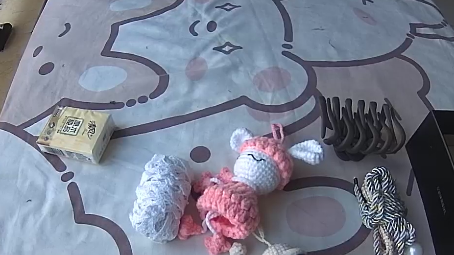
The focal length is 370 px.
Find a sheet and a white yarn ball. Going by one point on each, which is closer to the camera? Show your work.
Sheet: pixel (166, 42), depth ~ 47.4 cm
White yarn ball: pixel (160, 205), depth ~ 32.0 cm
Comparison: 32.0 < 47.4
Closer: white yarn ball
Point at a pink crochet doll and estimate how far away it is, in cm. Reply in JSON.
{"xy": [237, 192], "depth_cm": 30.9}
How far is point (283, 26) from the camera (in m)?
0.48
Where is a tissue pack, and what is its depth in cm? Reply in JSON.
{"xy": [77, 133], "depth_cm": 38.3}
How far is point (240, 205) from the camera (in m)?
0.30
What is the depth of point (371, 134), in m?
0.34
